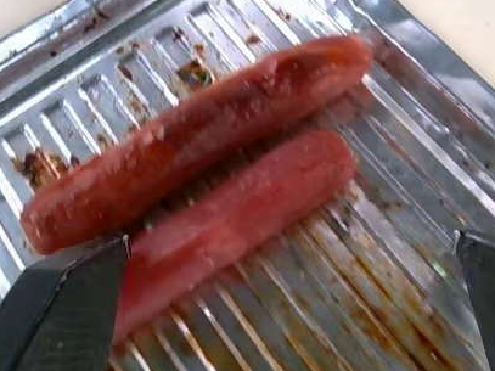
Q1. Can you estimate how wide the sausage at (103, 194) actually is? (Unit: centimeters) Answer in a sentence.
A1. The true width of the sausage at (103, 194) is 1.6 cm.

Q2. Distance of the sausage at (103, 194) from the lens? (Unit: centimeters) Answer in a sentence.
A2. From where the picture was taken, the sausage at (103, 194) is about 11.3 cm away.

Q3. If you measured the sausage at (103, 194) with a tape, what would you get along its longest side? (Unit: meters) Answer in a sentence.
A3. Tip to tip, the sausage at (103, 194) measures about 0.096 m.

